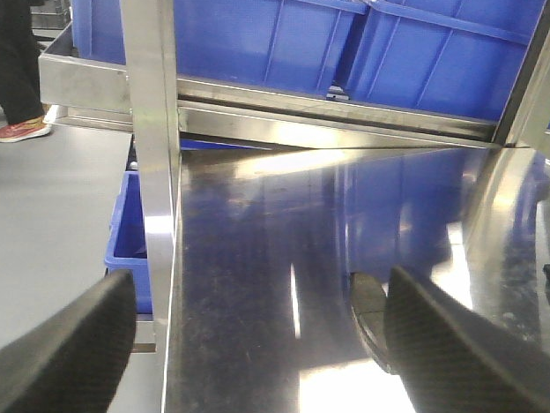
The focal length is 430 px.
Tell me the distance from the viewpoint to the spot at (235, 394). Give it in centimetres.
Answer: 34.5
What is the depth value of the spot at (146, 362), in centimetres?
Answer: 116.7
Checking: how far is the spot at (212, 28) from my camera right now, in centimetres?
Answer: 70.3
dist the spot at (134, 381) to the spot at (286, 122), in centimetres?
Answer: 80.2
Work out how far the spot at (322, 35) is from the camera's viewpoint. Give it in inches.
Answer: 29.0
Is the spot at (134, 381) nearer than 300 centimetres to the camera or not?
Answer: yep
